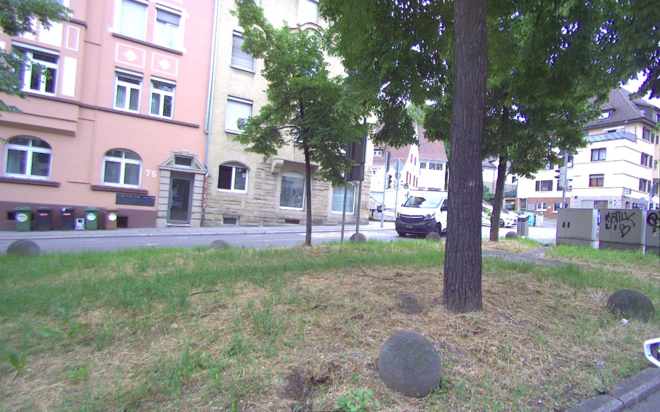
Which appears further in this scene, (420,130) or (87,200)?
(87,200)

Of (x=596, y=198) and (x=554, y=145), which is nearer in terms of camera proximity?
(x=554, y=145)

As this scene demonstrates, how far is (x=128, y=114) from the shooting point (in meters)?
15.1

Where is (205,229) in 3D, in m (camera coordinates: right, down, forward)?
(-5.52, 0.87, 14.70)

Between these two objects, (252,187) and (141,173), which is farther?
(252,187)

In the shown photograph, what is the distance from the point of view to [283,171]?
1915 cm

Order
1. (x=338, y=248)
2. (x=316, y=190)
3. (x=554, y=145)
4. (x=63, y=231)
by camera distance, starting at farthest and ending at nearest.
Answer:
(x=316, y=190) > (x=63, y=231) > (x=554, y=145) > (x=338, y=248)

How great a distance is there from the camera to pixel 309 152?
8631mm

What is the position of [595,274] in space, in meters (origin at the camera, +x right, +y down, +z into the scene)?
(4.78, 1.16, 6.17)

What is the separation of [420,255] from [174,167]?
13.3 meters

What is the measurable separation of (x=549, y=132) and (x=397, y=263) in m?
7.85

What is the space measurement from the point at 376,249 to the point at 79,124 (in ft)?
45.7

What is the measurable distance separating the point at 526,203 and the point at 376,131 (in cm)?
5318

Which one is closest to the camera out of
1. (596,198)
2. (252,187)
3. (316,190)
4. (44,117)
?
(44,117)

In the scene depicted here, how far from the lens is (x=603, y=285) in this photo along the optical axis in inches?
220

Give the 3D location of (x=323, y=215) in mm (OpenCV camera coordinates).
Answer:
(-505, 416, 20073)

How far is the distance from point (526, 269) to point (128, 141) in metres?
16.0

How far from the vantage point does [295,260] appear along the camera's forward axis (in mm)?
6269

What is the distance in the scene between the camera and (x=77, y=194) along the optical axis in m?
14.3

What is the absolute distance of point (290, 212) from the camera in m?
19.0

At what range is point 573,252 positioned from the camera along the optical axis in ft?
30.7

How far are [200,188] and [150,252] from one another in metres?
10.7

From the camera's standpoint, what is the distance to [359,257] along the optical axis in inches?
255
